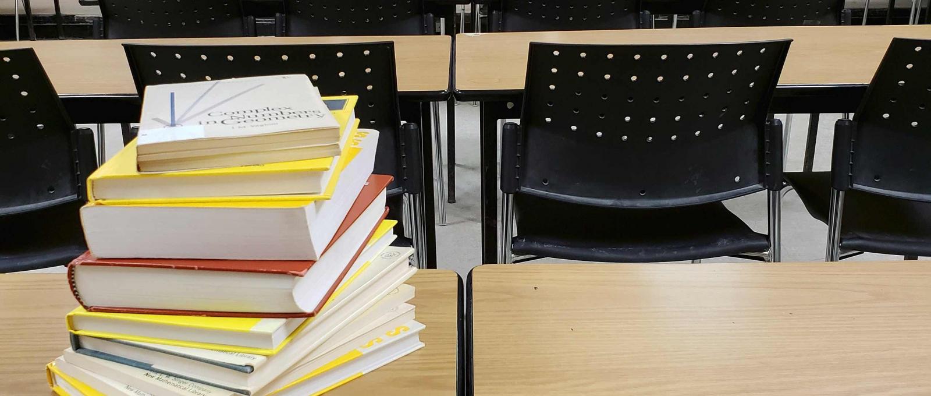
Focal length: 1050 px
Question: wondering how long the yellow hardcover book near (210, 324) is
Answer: It measures roughly 233 millimetres.

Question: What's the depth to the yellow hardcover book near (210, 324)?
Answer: Roughly 801 millimetres.

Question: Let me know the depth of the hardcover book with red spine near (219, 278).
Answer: Approximately 797 millimetres.

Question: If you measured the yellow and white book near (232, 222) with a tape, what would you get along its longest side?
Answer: Around 204 millimetres, longest side.

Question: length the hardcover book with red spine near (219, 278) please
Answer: Around 244 millimetres long.

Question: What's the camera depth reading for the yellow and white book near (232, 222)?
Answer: About 779 millimetres from the camera.

